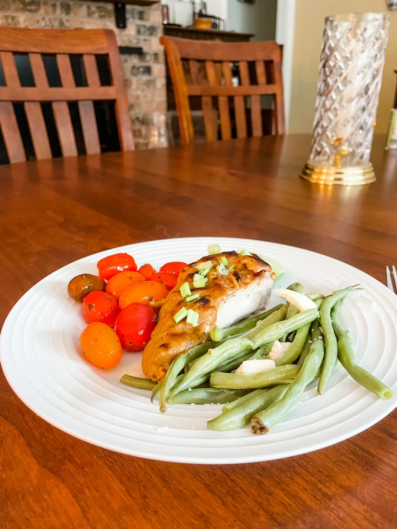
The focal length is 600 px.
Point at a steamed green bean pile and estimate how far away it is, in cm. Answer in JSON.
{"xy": [275, 382], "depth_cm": 32.6}
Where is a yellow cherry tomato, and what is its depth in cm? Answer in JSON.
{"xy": [143, 294], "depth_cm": 41.4}
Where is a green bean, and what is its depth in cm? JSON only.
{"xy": [293, 388], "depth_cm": 31.5}
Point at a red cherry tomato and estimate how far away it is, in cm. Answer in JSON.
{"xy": [135, 326], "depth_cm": 37.9}
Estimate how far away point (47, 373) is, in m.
0.33
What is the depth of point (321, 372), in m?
0.33
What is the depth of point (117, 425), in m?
0.30
